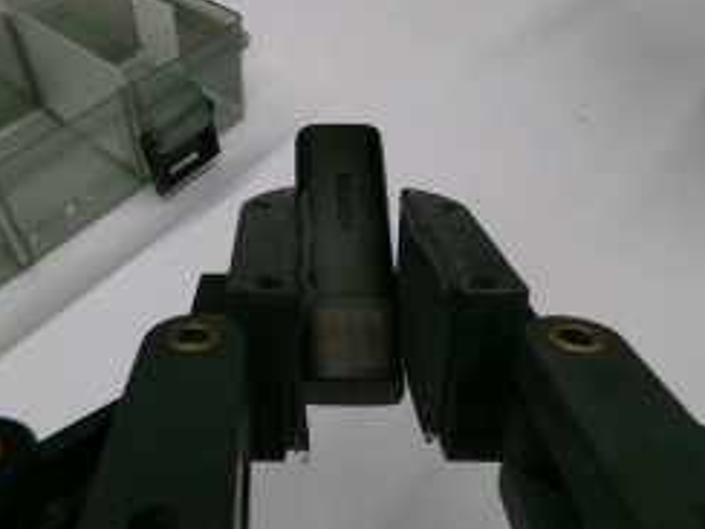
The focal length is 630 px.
<question>what is distance of the small black block at (351, 255) to the camera
Tell me briefly.</question>
<answer>0.102m.</answer>
<question>What is the distance between the camera and the point at (163, 409)? Tell me briefly.</question>
<answer>Estimated at 0.060m.</answer>
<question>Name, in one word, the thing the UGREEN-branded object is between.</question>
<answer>Jaws</answer>
<question>Tell me the distance from the viewpoint to the white table cover at (631, 85). Tell me briefly.</question>
<answer>Somewhere near 0.261m.</answer>
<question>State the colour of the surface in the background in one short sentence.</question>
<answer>The surface is white.</answer>
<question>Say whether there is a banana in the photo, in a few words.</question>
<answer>No, there isn't.</answer>
